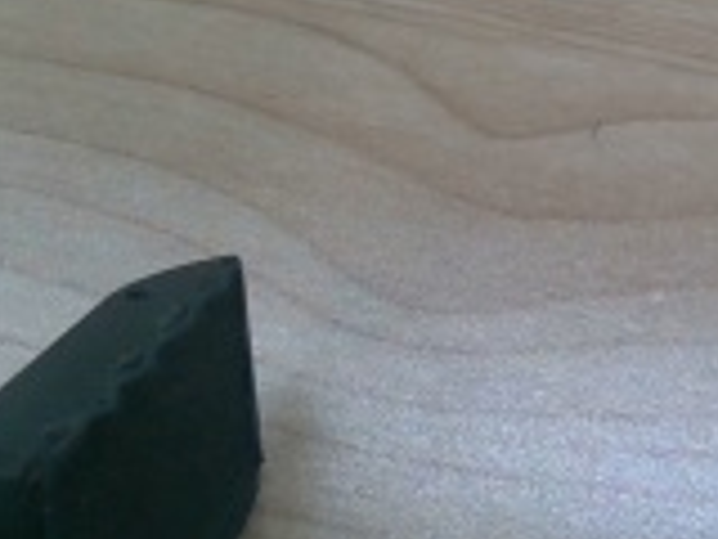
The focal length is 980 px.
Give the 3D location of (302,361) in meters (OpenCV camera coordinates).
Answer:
(-0.006, 0.010, 0.113)

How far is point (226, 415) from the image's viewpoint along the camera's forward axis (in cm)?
8.8

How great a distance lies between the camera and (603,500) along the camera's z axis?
3.91 inches

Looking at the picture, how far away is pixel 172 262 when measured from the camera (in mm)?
122

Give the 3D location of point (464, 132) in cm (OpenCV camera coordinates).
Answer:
(1.4, -1.7, 12.3)

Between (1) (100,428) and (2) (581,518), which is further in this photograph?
(2) (581,518)

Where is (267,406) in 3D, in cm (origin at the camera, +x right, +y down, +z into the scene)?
(-0.9, 1.5, 11.1)

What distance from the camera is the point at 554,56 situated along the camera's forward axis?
12.6cm

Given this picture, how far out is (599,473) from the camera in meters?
0.100

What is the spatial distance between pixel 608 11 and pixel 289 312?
0.058 metres

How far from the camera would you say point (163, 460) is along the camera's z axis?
7.8cm

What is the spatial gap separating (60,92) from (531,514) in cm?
8.2

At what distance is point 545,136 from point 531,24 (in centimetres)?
1.8

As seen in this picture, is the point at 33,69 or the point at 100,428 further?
the point at 33,69

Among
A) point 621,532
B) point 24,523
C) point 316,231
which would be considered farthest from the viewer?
point 316,231

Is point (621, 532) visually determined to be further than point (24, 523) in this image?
Yes

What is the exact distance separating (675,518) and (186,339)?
52 millimetres

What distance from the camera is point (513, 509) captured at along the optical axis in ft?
0.330

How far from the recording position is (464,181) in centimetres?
12.0

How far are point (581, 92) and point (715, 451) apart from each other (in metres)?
0.049

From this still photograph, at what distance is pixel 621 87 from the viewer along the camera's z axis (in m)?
0.122

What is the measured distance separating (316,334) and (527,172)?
3.2cm

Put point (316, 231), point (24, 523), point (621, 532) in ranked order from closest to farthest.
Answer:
point (24, 523)
point (621, 532)
point (316, 231)
